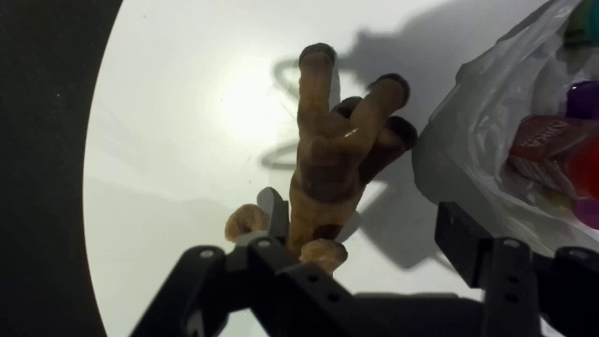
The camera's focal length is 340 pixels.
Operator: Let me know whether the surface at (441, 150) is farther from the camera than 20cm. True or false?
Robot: true
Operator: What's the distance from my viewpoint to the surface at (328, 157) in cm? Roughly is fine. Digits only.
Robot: 23
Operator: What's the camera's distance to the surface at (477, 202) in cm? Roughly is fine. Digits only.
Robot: 32
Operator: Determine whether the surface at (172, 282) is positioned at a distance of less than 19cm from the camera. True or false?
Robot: true
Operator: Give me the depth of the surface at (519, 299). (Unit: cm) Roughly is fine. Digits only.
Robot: 9
